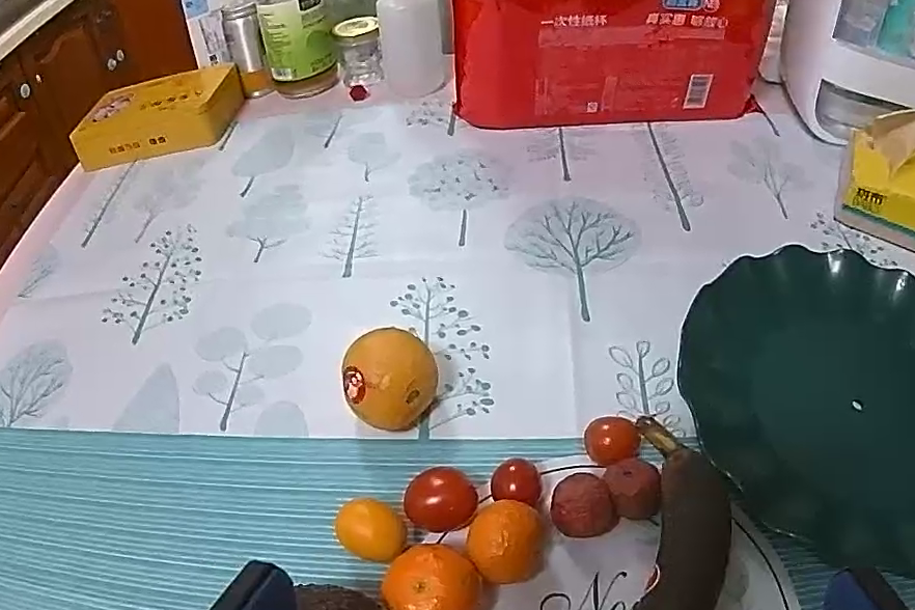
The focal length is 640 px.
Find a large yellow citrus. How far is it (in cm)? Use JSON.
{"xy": [386, 363], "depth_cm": 31.7}
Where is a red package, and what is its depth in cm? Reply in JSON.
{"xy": [535, 54], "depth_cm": 46.0}
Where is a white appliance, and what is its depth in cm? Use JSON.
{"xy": [869, 49], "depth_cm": 44.8}
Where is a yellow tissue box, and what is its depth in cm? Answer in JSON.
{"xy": [167, 115], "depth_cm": 49.2}
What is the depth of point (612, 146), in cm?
51.7
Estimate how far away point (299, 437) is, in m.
0.339
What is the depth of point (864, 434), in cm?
34.4
